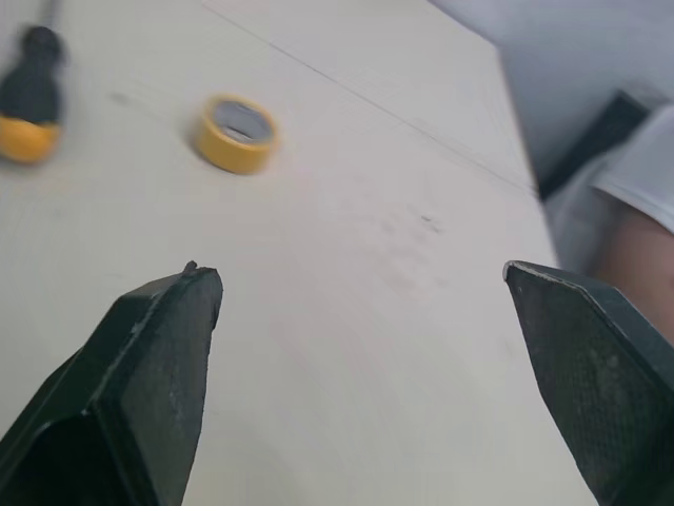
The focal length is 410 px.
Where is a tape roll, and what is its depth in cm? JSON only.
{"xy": [237, 131], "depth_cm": 22.5}
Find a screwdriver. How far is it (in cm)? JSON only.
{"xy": [28, 90], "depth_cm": 17.6}
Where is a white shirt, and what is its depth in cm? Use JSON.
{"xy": [633, 174], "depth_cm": 49.3}
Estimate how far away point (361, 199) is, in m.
0.262
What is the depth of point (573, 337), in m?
0.072
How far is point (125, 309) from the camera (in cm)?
6.7
